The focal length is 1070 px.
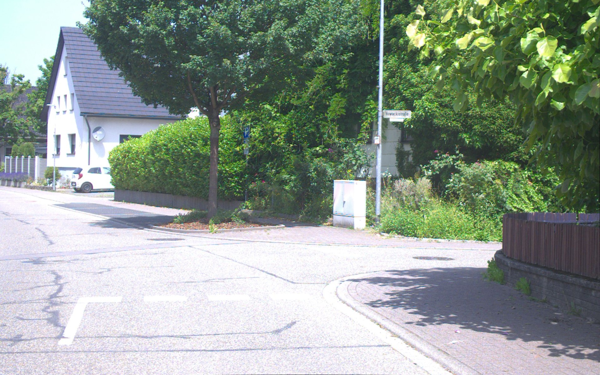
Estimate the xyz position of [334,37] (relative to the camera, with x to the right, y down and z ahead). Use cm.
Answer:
(83, -333, 2455)

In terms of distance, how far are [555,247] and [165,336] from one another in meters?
4.69

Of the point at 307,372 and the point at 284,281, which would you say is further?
the point at 284,281

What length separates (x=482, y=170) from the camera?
2458 centimetres

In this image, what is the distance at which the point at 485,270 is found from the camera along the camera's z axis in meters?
16.2

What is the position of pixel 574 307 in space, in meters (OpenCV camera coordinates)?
(2.84, 1.27, 11.01)

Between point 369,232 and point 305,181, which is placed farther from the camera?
point 305,181

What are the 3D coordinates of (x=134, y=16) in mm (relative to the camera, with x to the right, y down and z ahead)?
(-3672, -3729, 23986)

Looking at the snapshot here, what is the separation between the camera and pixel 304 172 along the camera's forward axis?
29646 millimetres

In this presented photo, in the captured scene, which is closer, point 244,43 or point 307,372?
point 307,372

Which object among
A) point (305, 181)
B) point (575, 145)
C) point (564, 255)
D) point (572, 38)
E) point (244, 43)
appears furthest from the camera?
point (305, 181)

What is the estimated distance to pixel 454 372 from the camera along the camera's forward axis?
8088mm

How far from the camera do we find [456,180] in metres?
25.8

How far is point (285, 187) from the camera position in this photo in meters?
31.5

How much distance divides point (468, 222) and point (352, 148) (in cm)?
455

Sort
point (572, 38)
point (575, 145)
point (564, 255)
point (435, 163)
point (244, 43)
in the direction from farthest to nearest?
point (435, 163)
point (244, 43)
point (564, 255)
point (575, 145)
point (572, 38)

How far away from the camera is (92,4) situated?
24.5 m

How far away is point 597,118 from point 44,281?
27.2 feet

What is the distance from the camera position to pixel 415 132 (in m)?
29.7

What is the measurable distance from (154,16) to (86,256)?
706 cm

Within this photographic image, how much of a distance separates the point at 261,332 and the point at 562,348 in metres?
2.85

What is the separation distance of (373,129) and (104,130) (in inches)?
1333

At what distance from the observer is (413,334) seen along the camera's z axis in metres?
9.77
